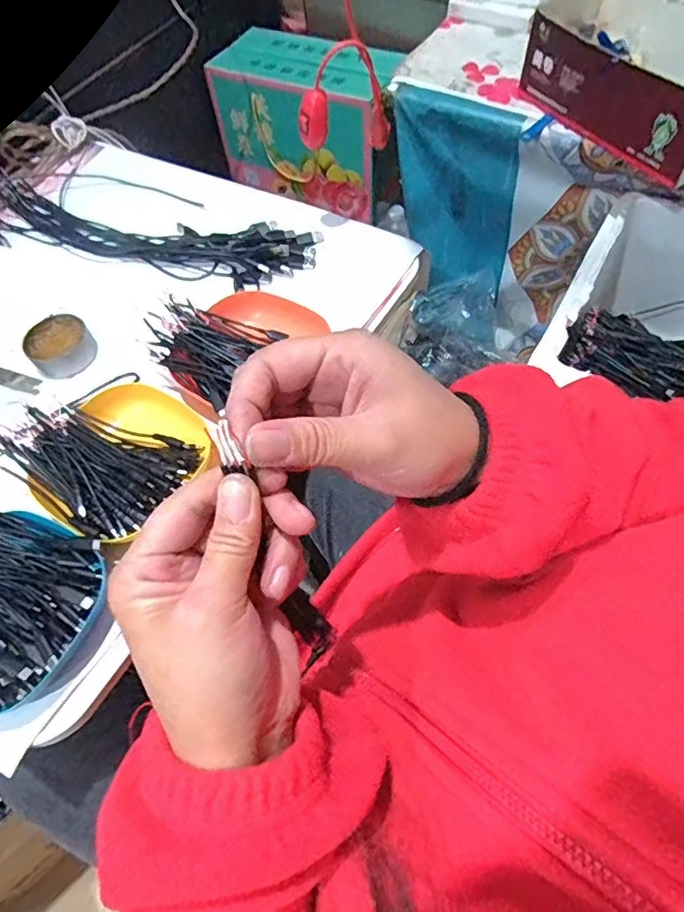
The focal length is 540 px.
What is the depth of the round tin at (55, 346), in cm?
55.7
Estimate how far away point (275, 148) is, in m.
0.938
